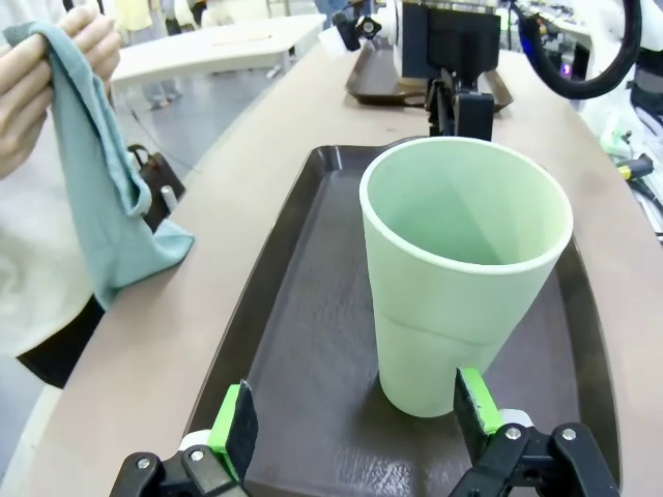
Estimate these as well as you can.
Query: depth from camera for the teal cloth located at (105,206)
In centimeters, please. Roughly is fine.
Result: Around 27 cm
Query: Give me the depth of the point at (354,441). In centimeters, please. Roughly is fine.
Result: Around 23 cm
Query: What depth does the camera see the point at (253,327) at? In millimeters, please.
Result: Around 280 mm
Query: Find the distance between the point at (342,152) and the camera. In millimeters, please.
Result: Around 435 mm
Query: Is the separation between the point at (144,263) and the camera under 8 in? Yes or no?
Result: No
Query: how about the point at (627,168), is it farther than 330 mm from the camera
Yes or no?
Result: Yes
